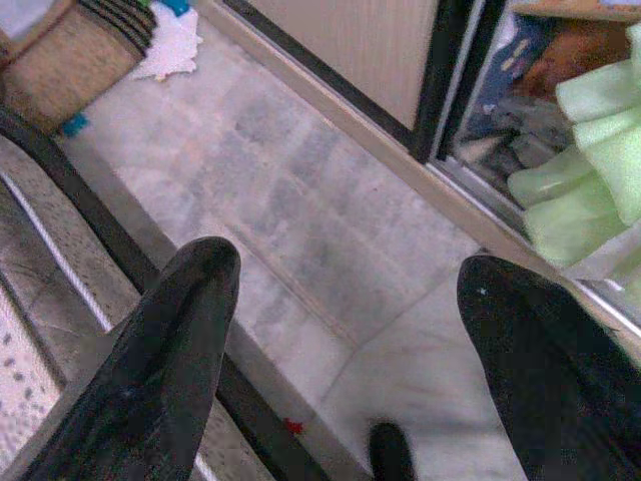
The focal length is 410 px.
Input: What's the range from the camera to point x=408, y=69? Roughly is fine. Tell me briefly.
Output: 60 cm, roughly.
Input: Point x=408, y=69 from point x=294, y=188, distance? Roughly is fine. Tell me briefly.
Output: 33 cm or so.
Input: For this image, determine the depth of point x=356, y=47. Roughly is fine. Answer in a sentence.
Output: It's 66 cm away.
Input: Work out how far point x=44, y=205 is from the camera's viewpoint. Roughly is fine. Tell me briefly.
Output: Approximately 50 cm.
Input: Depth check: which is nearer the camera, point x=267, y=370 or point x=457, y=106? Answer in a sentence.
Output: Point x=457, y=106 is closer to the camera.
